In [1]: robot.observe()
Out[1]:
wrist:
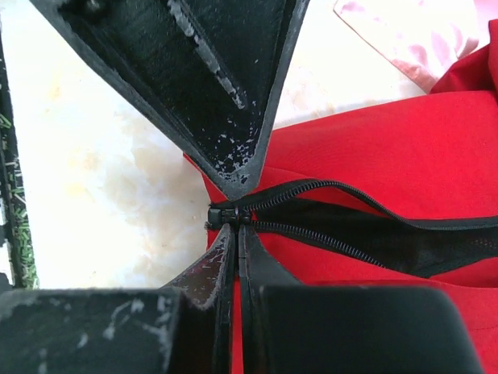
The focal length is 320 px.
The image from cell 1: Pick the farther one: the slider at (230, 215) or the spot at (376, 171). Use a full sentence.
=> Between the slider at (230, 215) and the spot at (376, 171), the one lying at greater depth is the spot at (376, 171).
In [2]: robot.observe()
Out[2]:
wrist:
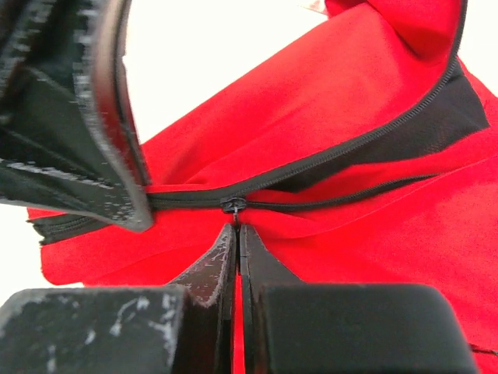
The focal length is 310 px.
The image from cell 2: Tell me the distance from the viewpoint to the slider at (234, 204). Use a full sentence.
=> Relative to the camera, the slider at (234, 204) sits at a depth of 15 centimetres.
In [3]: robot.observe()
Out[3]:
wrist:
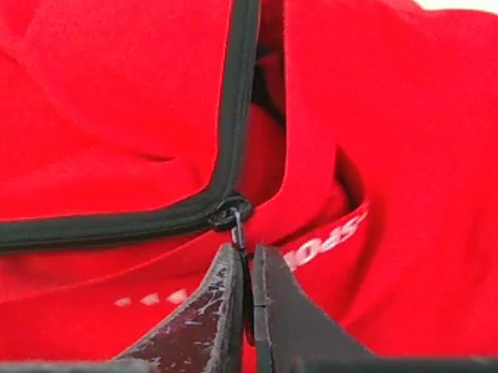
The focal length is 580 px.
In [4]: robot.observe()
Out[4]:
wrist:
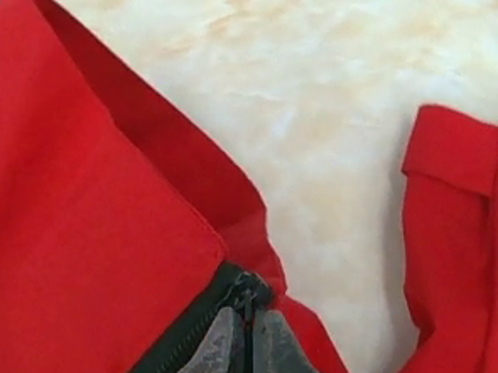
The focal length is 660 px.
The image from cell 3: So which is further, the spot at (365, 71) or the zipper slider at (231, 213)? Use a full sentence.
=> Between the spot at (365, 71) and the zipper slider at (231, 213), the more distant from the lens is the spot at (365, 71).
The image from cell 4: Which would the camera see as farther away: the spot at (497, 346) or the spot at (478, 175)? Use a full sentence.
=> Depth comparison of the spot at (497, 346) and the spot at (478, 175): the farther is the spot at (478, 175).
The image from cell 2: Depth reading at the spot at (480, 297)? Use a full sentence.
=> The spot at (480, 297) is at a depth of 18 centimetres.
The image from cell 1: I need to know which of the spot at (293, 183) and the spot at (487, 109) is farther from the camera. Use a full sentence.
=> Of the two, the spot at (293, 183) and the spot at (487, 109), the farther is the spot at (487, 109).
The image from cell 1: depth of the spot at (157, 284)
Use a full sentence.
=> By my estimate, the spot at (157, 284) is 22 centimetres from the camera.
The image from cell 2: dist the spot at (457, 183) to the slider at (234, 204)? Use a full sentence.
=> The real-world distance between the spot at (457, 183) and the slider at (234, 204) is approximately 16 centimetres.
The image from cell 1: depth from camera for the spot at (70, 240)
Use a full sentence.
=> The distance between the camera and the spot at (70, 240) comes out to 20 centimetres.
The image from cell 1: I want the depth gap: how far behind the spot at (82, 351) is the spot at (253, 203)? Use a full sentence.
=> Taking the spot at (82, 351) as the reference, the spot at (253, 203) is farther away by 12 centimetres.
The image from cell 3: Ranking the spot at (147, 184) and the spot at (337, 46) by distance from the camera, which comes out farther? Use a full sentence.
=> Ranking the spot at (147, 184) and the spot at (337, 46) by depth, the farther comes out as the spot at (337, 46).
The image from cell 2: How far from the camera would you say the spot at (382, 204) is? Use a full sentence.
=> The distance from the camera to the spot at (382, 204) is 19 centimetres.
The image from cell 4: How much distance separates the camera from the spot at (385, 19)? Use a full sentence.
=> The camera is separated from the spot at (385, 19) by 43 centimetres.
